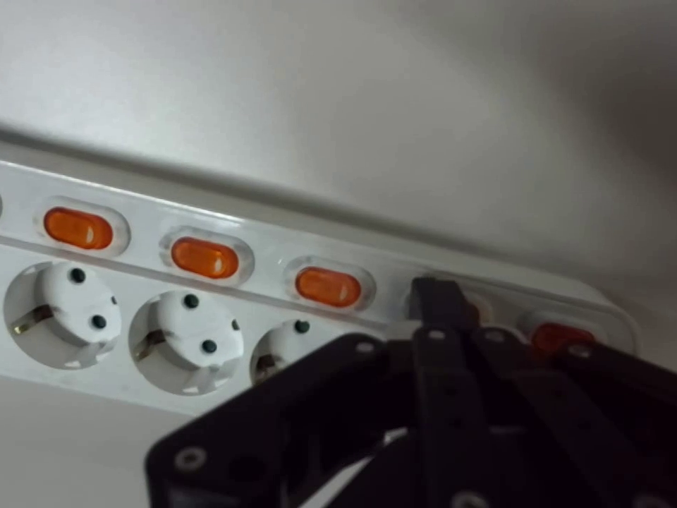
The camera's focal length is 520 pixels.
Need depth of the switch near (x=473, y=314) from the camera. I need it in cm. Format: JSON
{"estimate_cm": 14.4}
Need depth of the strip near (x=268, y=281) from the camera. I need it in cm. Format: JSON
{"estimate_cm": 17.6}
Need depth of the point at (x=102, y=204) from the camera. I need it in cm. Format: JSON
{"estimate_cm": 17.0}
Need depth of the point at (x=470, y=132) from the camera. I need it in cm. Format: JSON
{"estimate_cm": 19.5}
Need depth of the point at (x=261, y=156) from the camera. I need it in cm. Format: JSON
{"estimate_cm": 19.9}
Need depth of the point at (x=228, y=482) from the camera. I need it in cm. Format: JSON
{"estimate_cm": 8.5}
